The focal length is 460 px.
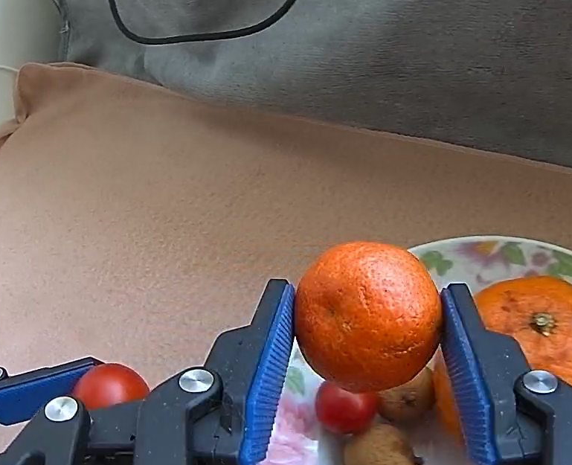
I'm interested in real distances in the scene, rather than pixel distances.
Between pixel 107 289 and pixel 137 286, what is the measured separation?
0.072 feet

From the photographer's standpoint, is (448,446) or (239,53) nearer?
(448,446)

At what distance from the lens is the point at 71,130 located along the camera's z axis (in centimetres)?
37.7

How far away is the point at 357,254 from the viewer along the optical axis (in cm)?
11.5

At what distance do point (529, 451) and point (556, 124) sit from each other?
0.182m

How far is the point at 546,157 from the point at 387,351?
0.172 metres

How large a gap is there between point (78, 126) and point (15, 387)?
0.942 feet

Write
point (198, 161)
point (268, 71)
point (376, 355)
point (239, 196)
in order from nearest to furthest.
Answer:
point (376, 355) → point (268, 71) → point (239, 196) → point (198, 161)

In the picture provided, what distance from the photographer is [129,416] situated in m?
0.080

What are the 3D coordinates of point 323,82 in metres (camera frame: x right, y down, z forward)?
(0.019, -0.080, 0.237)

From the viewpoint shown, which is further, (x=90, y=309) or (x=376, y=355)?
(x=90, y=309)

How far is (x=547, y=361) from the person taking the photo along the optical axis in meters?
0.122

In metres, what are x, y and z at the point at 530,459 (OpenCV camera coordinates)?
(0.038, 0.040, 0.062)

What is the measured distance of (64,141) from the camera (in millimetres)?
369

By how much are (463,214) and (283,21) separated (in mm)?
142

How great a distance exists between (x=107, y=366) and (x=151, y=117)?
0.799ft

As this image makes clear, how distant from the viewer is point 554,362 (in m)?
0.121

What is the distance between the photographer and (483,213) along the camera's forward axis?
0.222 meters

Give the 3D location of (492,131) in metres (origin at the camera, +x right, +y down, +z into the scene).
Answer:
(0.107, -0.052, 0.218)

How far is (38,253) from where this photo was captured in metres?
0.299

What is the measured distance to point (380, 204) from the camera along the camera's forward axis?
0.246 m

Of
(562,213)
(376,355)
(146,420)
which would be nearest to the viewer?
(146,420)
